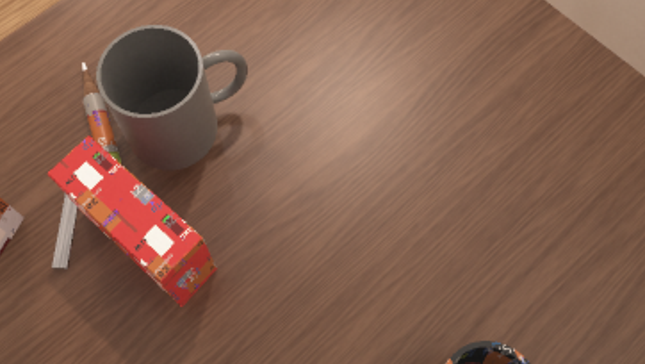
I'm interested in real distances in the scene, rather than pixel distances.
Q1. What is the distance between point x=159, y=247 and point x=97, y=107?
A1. 186 mm

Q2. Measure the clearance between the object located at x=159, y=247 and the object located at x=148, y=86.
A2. 26 mm

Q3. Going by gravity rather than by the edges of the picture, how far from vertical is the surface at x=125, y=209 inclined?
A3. 90 degrees

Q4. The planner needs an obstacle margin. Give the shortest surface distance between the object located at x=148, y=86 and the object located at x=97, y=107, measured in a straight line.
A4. 10 mm

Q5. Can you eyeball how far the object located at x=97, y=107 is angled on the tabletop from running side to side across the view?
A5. 69 degrees

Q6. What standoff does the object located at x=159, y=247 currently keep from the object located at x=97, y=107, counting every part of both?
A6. 9 mm

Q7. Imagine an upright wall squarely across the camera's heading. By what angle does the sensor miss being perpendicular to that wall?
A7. 20 degrees

